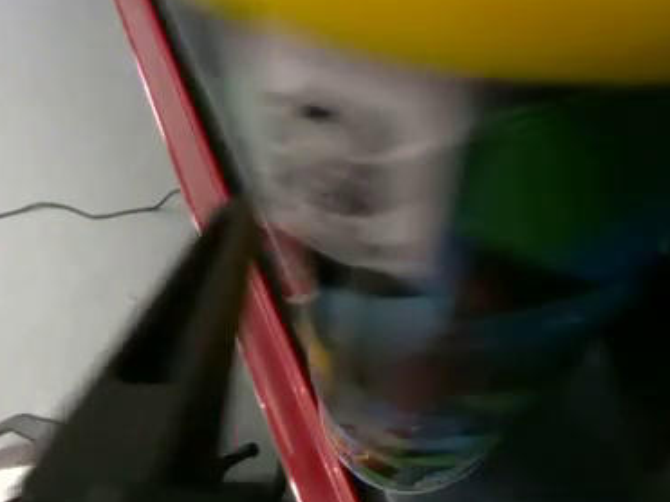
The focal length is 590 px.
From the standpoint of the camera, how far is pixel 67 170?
1.415 meters

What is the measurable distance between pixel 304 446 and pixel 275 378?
3.1cm

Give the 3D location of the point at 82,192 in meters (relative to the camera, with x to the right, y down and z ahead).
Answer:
(-0.577, -0.136, 1.395)

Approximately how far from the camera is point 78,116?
1.464 meters

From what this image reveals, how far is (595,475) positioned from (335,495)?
9.3 cm

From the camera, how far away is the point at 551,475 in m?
0.208

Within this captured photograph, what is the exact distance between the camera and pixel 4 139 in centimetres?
144.5

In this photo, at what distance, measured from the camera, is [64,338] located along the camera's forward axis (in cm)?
125.9

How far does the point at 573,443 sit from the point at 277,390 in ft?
0.386

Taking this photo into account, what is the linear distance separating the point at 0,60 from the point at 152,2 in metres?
1.400

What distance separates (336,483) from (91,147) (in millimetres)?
1385

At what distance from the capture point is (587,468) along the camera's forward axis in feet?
0.680

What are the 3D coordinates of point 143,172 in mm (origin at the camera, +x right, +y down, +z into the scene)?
(-443, -184, 1409)

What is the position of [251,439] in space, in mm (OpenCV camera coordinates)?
(-142, 329, 1060)

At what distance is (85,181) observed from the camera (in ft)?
4.609

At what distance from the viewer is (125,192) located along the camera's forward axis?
1.392 metres

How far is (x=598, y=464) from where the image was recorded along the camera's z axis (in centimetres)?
20.7
